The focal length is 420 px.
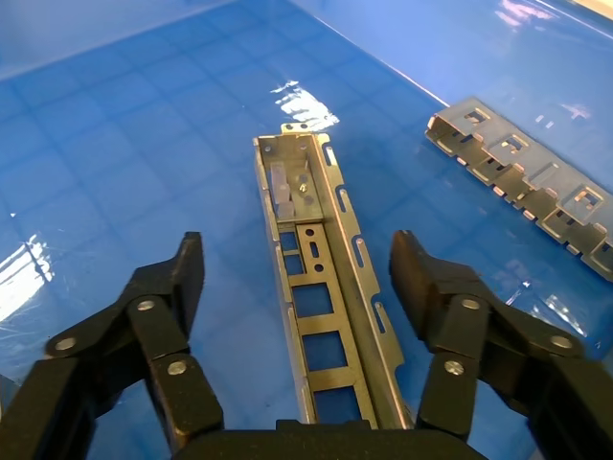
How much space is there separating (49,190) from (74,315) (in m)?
0.076

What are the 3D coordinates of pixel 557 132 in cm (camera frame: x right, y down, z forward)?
(13.5, -5.2, 23.5)

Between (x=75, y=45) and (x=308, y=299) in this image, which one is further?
(x=75, y=45)

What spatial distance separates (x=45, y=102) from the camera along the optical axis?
0.801 feet

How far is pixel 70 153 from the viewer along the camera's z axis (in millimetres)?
224

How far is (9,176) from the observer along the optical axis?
0.692 ft

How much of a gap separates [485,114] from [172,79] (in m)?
0.194

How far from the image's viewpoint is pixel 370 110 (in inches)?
10.62

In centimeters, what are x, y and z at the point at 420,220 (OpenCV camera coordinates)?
(6.0, -0.5, 22.4)

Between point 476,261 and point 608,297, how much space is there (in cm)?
6.3

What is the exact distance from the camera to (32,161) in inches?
8.58

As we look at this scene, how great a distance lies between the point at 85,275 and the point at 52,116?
115 millimetres

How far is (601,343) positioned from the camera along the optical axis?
197 mm

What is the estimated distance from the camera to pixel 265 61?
11.35 inches

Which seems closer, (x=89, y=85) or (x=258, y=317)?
(x=258, y=317)

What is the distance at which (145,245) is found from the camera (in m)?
0.198

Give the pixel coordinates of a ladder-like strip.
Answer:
(551, 187)
